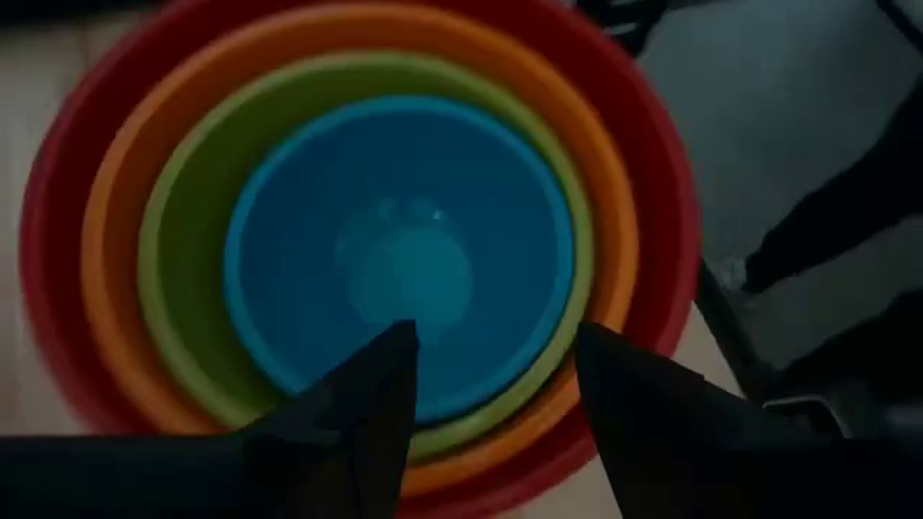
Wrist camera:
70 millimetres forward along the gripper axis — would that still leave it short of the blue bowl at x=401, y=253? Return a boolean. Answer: True
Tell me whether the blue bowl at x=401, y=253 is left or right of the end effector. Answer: Going by the photo, left.
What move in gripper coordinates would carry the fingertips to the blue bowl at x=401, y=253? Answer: Move the gripper 45 millimetres to the left, 24 millimetres down and 141 millimetres forward.
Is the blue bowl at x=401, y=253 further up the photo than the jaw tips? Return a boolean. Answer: True.
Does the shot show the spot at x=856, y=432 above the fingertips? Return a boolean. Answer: False.
